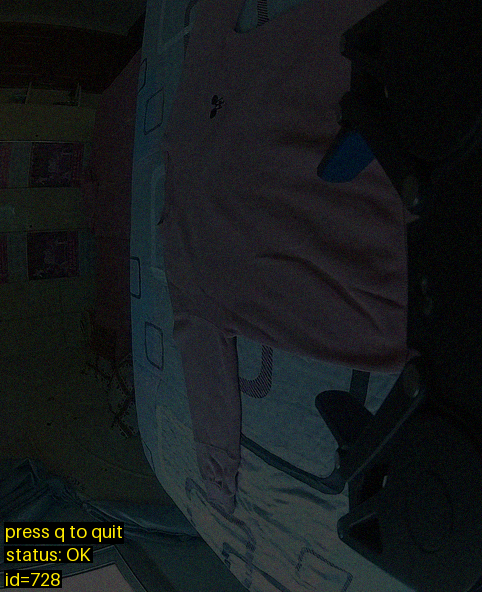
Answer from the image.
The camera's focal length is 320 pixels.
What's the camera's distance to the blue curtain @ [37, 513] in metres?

Approximately 0.80 m.

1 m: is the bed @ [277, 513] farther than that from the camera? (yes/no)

No.

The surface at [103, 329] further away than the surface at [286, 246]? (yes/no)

Yes.

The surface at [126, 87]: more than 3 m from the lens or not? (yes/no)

No.

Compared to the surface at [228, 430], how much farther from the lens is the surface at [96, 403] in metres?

Approximately 1.09 m.

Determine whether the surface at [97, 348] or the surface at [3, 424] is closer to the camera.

The surface at [3, 424].

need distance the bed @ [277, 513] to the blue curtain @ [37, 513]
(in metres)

Approximately 1.00 m.

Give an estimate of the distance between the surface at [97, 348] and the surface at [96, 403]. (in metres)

Approximately 0.40 m.

